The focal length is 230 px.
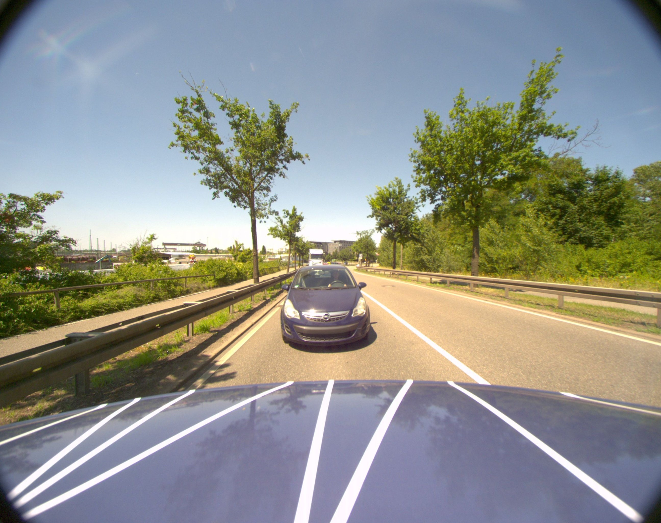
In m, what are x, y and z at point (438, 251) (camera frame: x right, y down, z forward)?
(12.18, -1.44, 26.48)

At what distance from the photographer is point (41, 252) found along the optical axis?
21.2 ft

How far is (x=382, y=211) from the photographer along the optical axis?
23.1 meters

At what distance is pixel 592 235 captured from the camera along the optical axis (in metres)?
19.9

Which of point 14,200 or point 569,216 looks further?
point 569,216

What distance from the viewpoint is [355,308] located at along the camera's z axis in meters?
4.38

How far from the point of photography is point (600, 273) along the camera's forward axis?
48.0 ft

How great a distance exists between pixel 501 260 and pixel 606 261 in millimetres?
6336

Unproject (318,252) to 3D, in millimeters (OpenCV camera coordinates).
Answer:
(-2380, -2068, 42188)

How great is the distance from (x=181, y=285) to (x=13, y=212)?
579cm

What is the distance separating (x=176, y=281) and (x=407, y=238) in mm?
21157

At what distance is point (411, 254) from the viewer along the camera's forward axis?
3055 cm

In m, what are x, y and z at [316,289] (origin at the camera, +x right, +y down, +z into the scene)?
(-0.39, 0.68, 6.16)

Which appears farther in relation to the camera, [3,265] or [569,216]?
[569,216]

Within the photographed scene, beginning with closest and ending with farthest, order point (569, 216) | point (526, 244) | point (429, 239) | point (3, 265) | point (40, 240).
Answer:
point (3, 265) → point (40, 240) → point (526, 244) → point (569, 216) → point (429, 239)

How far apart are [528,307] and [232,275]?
15897 mm

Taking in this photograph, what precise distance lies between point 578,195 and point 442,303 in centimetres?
2334

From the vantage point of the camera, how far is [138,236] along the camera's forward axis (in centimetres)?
1673

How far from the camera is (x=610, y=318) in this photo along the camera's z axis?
19.7ft

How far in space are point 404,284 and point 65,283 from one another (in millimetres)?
16137

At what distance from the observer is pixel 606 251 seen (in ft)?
49.6

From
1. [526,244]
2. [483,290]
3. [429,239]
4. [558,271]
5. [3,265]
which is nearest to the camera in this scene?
[3,265]

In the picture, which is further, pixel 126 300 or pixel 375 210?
pixel 375 210
